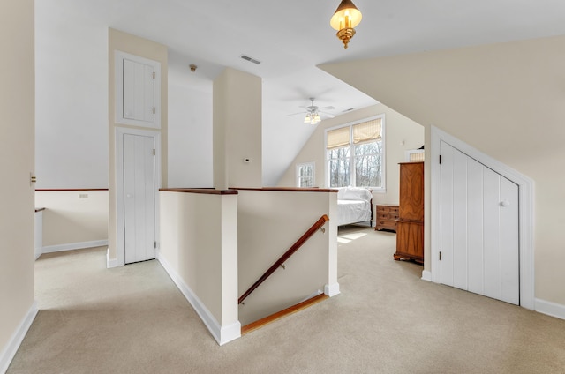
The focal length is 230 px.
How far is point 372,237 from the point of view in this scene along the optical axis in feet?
16.8

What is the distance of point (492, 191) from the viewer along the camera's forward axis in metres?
2.31

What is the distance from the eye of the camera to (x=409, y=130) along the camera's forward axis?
5758 mm

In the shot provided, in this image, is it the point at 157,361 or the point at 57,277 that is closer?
the point at 157,361

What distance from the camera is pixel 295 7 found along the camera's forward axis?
225 centimetres

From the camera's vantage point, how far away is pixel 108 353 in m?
1.57

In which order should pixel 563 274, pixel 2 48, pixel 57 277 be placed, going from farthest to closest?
1. pixel 57 277
2. pixel 563 274
3. pixel 2 48

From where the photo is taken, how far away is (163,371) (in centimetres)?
141

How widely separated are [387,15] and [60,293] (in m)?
4.19

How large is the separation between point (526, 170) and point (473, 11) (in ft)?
4.80

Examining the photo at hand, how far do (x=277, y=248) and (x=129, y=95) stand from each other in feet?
9.54

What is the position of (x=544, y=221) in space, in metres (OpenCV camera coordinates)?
(2.33, 0.31, 2.08)

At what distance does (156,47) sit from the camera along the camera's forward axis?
3.46 m

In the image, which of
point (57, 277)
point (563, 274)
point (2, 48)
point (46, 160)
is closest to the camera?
point (2, 48)

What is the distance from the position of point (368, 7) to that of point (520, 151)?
1.90m

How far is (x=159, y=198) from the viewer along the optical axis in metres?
3.46

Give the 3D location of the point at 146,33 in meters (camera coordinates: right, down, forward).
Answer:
(-1.88, -2.12, 3.22)

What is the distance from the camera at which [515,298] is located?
2201mm

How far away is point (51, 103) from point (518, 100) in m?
5.99

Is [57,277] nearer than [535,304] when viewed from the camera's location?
No

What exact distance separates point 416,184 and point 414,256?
3.35ft

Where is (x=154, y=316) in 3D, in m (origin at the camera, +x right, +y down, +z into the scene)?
(-1.10, 1.12, 2.02)

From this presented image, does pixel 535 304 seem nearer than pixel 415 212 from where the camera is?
Yes
